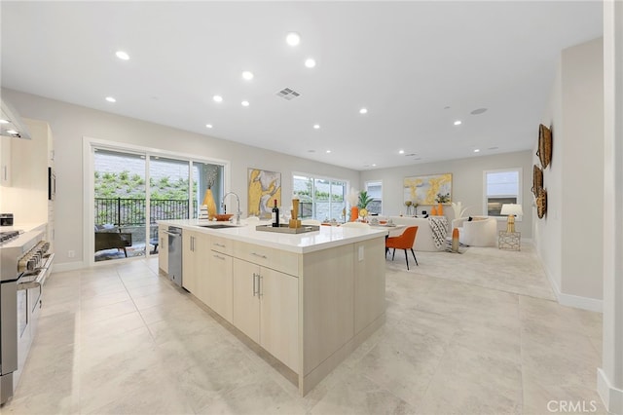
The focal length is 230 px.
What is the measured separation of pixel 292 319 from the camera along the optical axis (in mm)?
1400

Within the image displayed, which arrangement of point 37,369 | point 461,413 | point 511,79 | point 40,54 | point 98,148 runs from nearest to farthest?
1. point 461,413
2. point 37,369
3. point 40,54
4. point 511,79
5. point 98,148

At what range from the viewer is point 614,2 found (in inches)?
49.8

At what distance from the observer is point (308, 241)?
1502 mm

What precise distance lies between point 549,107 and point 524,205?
5087 millimetres

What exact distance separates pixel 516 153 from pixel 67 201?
11.3 m

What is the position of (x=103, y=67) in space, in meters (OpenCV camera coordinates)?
(-2.64, -1.77, 2.92)

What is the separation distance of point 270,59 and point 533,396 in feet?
12.0

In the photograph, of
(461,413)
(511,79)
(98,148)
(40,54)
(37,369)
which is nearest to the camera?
(461,413)

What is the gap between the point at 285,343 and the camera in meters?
1.45

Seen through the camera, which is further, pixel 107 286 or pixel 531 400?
pixel 107 286

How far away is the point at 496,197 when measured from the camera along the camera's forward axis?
7.79 m

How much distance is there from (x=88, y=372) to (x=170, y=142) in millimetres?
4646

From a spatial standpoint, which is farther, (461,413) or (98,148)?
(98,148)

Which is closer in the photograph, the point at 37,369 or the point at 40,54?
the point at 37,369

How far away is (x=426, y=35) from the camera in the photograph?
2359mm

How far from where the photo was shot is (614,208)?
4.22 ft

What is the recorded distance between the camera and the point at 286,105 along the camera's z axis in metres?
4.07

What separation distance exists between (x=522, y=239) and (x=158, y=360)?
374 inches

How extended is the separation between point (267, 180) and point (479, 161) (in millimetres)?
7308

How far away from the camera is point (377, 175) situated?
10.6 m

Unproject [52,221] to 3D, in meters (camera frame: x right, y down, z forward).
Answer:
(-3.96, 0.22, 3.52)

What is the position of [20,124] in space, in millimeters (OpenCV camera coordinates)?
(-2573, -737, 2041)
